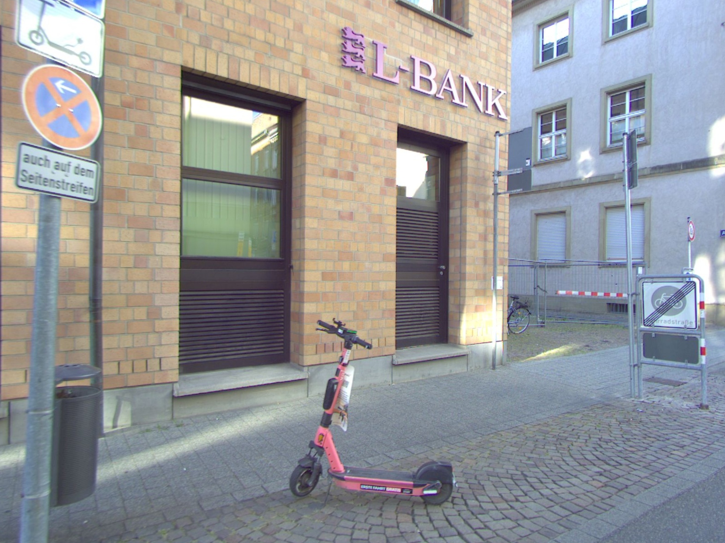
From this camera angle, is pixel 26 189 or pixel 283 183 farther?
pixel 283 183

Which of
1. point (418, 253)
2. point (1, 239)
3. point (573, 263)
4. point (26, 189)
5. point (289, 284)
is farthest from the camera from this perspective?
point (573, 263)

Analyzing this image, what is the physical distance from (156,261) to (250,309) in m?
1.39

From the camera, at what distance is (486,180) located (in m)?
7.65

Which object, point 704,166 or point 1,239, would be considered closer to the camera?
point 1,239

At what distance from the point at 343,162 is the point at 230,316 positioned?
235 cm

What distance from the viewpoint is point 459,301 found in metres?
7.38

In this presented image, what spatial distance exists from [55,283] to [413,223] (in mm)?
4931

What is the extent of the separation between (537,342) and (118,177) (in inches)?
354

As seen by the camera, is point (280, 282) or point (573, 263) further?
point (573, 263)

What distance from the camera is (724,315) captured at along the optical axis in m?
15.1

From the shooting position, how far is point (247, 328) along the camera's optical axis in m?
5.45

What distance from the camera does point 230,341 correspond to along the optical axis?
529cm

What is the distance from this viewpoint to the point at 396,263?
6.84 m

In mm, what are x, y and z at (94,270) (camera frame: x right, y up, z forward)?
(-2516, 10, 4094)

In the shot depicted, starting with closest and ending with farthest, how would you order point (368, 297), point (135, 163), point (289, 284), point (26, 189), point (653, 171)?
1. point (26, 189)
2. point (135, 163)
3. point (289, 284)
4. point (368, 297)
5. point (653, 171)

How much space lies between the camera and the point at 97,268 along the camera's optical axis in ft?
13.6

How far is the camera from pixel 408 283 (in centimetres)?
713

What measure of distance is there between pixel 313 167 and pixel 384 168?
3.70ft

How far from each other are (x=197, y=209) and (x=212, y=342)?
1.53 metres

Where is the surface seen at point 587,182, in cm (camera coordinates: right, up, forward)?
(877, 336, 1828)

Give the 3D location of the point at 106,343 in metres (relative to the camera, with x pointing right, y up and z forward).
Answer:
(-2.44, -0.66, 4.16)

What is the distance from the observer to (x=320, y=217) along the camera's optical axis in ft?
18.4
